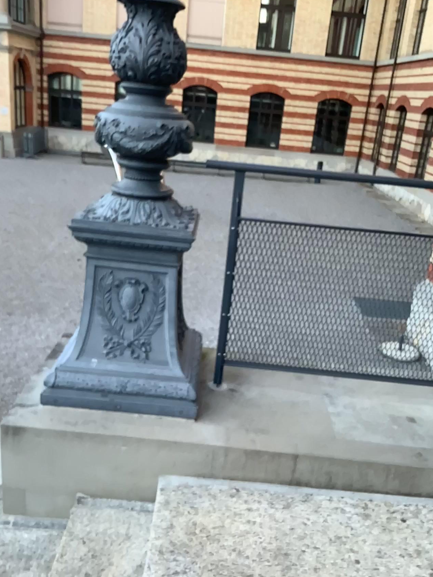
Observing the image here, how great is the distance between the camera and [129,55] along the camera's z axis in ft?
6.54

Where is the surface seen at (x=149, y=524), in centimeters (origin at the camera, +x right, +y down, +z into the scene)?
(-25, 89, 207)

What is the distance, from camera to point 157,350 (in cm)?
225

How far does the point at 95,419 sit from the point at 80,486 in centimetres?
29

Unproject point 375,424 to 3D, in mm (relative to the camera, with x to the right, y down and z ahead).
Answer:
(682, 587, 2366)

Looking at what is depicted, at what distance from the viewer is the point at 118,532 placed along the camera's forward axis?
2.04 meters

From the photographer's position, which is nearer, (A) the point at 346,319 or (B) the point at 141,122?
(B) the point at 141,122

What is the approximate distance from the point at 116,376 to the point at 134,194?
28.6 inches

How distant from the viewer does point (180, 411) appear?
2.24 m

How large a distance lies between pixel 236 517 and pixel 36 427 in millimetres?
833

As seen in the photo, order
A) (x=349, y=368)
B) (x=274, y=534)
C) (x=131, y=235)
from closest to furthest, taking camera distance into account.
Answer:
(x=274, y=534)
(x=131, y=235)
(x=349, y=368)

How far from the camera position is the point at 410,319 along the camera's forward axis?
240cm

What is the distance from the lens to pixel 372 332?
2.42 metres

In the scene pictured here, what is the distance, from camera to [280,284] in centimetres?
235

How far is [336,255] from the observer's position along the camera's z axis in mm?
2308

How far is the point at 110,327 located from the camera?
2.23 meters

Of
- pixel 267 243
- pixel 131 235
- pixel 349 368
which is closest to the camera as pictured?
pixel 131 235

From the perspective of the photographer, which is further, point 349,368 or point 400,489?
point 349,368

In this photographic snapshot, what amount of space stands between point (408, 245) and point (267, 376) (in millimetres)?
874

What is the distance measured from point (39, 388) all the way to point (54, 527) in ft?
1.83

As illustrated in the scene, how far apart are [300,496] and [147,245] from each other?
1.13m

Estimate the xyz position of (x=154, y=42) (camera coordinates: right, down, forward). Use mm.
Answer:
(-217, -862, 1943)
